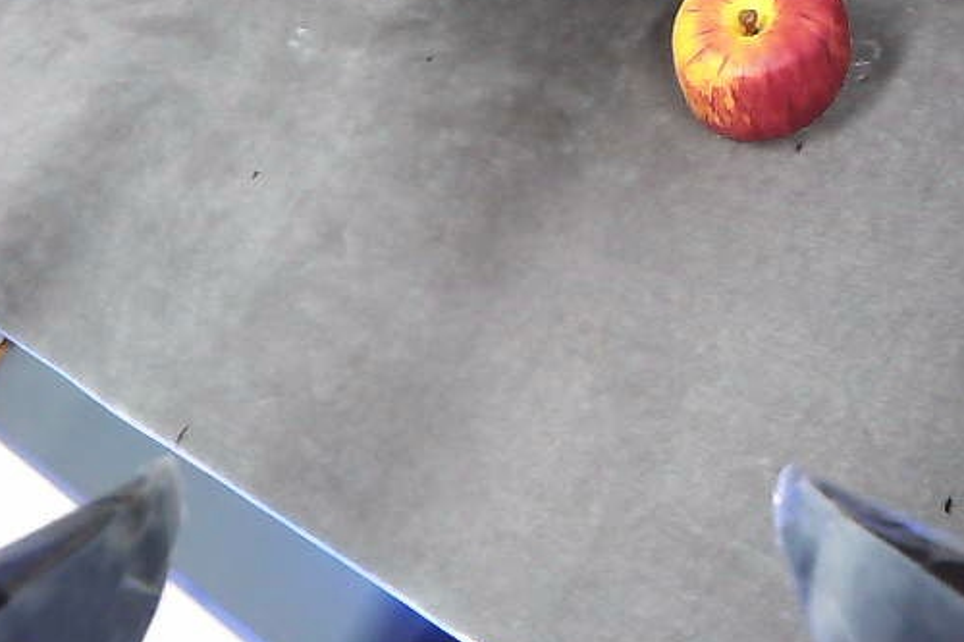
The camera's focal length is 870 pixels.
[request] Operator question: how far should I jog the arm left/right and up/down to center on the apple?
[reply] Right: 0.11 m; up: 0.06 m.
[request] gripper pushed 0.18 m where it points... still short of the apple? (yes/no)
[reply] Yes.
